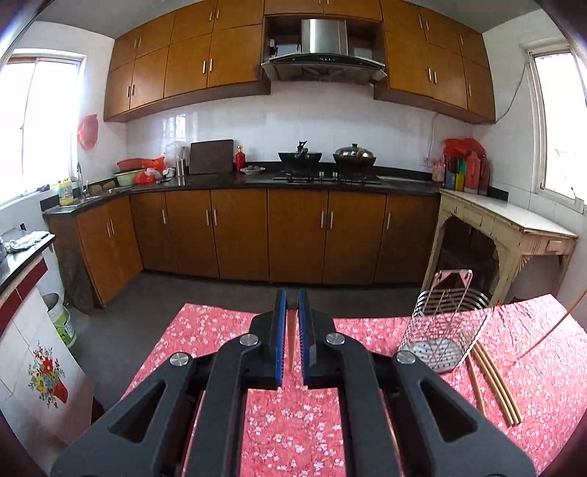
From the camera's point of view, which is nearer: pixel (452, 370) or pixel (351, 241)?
Pixel (452, 370).
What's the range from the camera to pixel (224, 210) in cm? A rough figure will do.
139 cm.
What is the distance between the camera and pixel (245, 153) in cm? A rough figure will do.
179 cm.
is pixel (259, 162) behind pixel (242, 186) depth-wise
Yes.
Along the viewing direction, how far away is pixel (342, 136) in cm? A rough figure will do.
169 cm.
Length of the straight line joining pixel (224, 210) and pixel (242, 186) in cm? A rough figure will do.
20 cm.
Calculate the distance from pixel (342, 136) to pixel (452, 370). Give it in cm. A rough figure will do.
177 cm.
